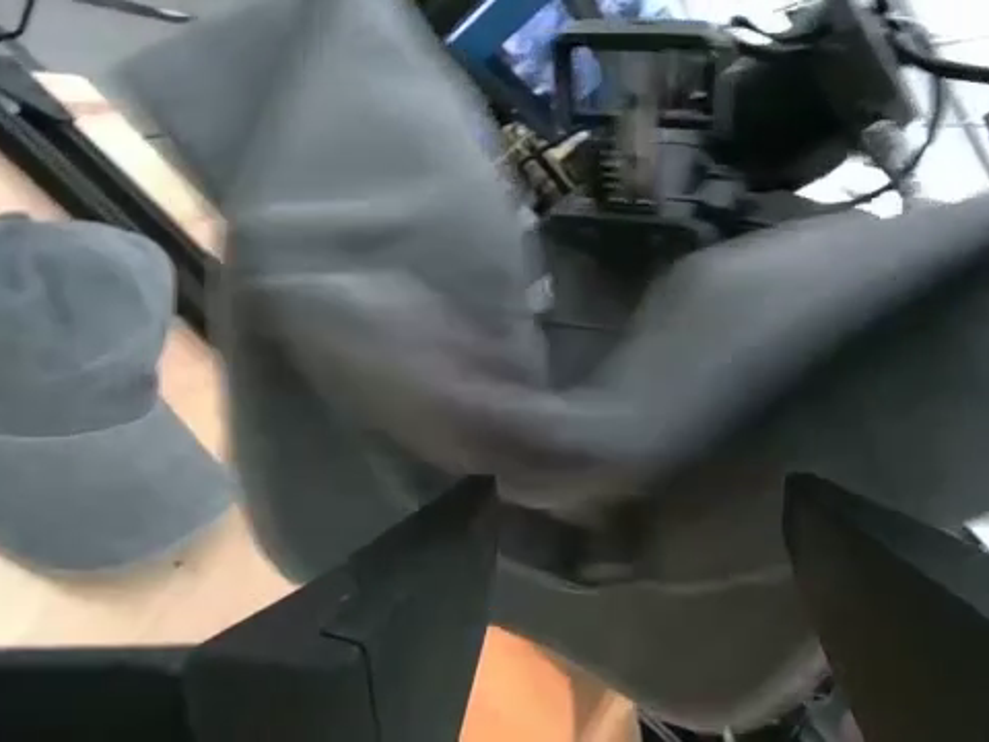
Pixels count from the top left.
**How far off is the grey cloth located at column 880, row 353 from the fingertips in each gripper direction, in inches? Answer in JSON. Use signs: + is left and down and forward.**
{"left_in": -1.7, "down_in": -0.8, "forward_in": 0.5}

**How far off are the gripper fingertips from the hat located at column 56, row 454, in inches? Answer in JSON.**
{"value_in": 14.2}

